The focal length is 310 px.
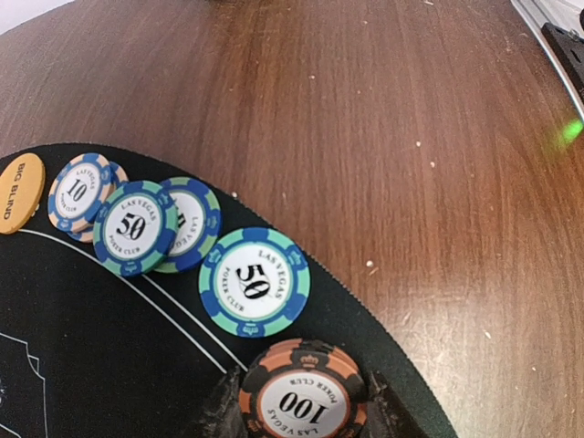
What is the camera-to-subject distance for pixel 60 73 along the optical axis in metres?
0.16

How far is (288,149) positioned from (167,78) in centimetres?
8.8

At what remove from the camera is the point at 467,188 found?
0.405ft

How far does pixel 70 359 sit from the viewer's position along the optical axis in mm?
97

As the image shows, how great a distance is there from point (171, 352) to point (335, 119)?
0.12 meters

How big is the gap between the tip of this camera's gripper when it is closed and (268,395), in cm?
1.5

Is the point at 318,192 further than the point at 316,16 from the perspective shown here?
No

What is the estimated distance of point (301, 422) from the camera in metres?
0.08

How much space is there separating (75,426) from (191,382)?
6.4cm

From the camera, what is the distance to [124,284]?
0.11 meters

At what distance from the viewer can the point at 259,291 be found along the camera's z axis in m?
0.10

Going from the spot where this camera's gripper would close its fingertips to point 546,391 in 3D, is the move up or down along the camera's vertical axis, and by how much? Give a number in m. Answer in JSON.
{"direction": "down", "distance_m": 0.019}

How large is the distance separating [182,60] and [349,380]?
180 mm

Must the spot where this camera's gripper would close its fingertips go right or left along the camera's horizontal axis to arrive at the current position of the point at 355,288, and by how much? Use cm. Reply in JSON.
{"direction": "right", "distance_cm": 1.9}

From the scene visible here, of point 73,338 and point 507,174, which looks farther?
point 507,174

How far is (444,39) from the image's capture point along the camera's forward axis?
16.0 centimetres

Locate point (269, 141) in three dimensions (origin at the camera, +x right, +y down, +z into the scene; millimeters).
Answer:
(-13, -38, 131)

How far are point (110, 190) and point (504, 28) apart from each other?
0.29 meters

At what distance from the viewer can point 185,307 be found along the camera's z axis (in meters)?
0.11

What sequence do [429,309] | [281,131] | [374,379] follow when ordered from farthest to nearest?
[281,131]
[429,309]
[374,379]

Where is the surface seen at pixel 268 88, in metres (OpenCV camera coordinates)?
(-0.016, -0.069, 0.142)

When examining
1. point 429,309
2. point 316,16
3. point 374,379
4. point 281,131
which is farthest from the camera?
point 316,16

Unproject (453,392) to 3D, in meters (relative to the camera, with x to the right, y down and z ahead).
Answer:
(0.059, 0.063, 0.096)

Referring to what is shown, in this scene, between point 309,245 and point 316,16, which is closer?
point 309,245

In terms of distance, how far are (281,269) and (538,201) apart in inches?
5.11

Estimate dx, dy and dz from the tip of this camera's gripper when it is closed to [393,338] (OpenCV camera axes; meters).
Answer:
(0.033, -0.013, 0.011)

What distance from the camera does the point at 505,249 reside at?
0.11 m
